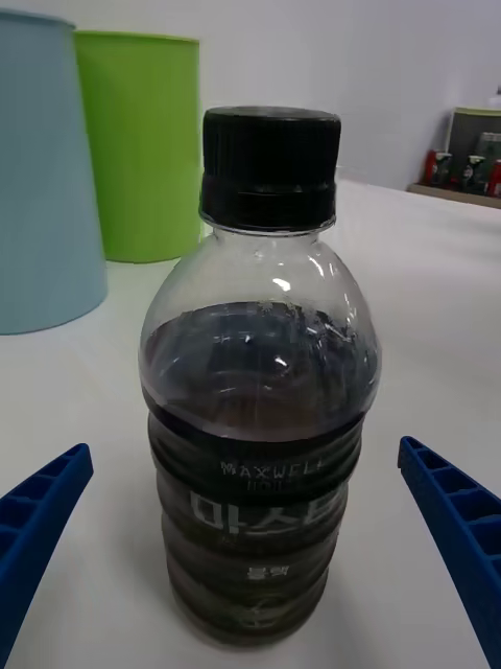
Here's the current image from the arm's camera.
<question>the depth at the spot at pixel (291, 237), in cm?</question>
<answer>8.9 cm.</answer>
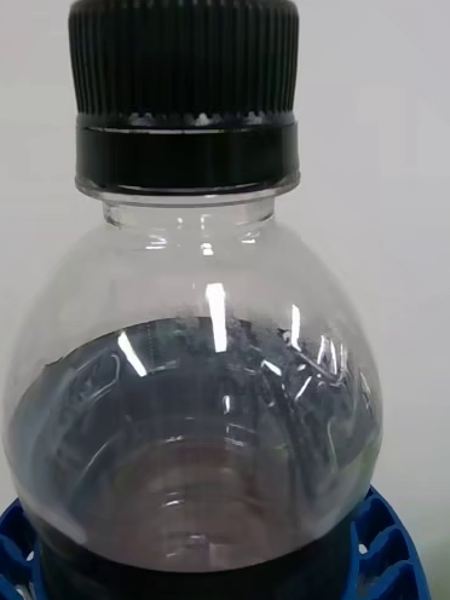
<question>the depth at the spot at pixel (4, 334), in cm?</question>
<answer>26.2 cm.</answer>
